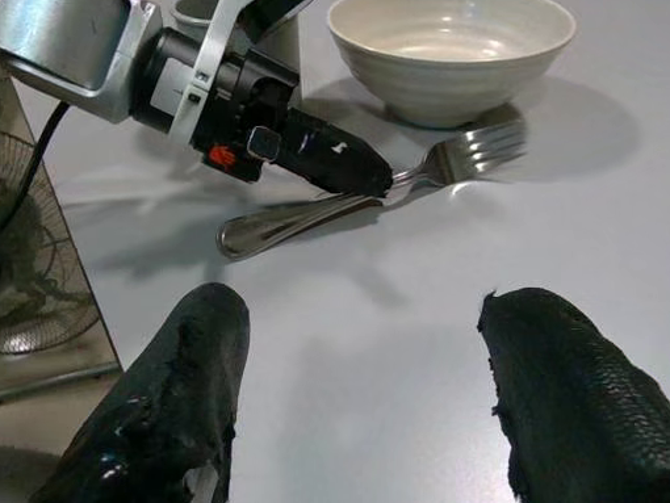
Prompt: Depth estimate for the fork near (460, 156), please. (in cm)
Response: 33.1 cm.

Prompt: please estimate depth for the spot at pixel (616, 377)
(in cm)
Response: 6.6 cm.

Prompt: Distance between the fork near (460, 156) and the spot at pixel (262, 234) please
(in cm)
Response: 13.5 cm.

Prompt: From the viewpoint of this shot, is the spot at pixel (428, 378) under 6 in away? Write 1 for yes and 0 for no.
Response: 0

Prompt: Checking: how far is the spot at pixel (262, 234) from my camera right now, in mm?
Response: 283 mm.

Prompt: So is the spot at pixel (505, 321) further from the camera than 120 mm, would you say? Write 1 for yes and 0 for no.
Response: 0

